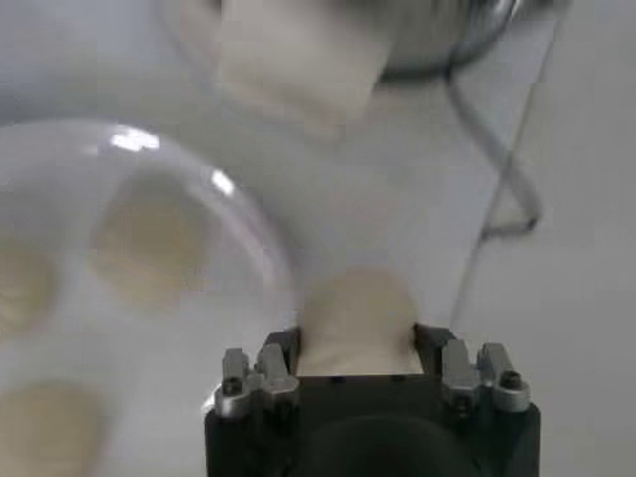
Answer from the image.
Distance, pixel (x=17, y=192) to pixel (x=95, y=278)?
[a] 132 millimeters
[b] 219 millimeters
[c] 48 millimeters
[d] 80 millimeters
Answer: d
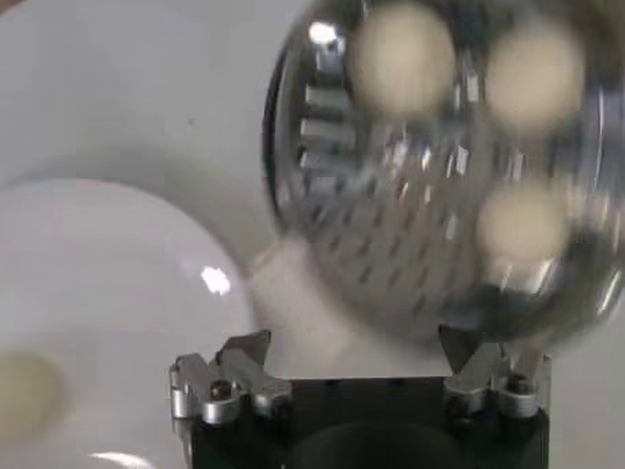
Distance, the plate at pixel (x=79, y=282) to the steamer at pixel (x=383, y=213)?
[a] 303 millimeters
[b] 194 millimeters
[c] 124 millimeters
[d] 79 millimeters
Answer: a
